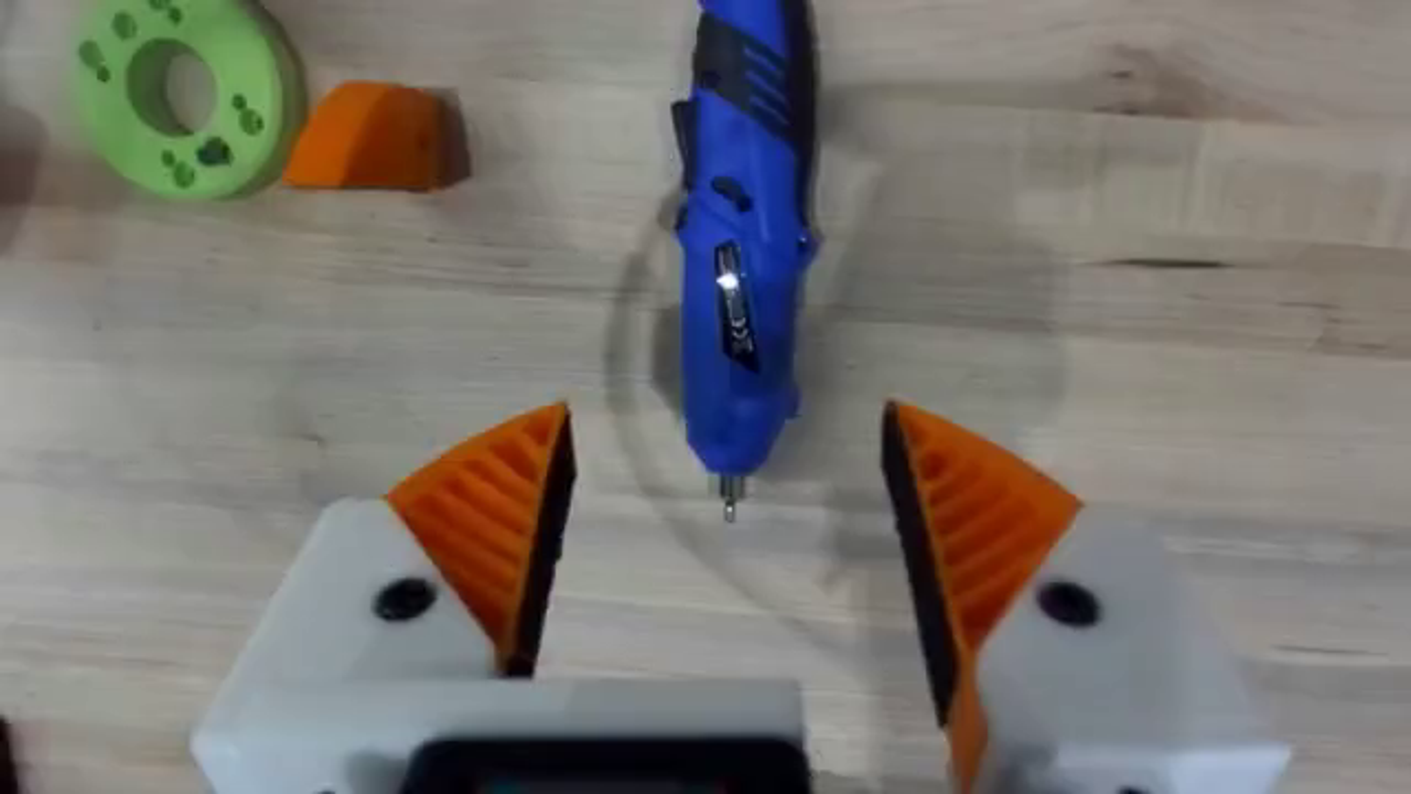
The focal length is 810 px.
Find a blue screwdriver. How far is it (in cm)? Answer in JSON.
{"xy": [746, 117], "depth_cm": 30.0}
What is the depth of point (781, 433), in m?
0.36
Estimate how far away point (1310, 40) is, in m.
0.32
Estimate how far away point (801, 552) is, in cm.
37.8
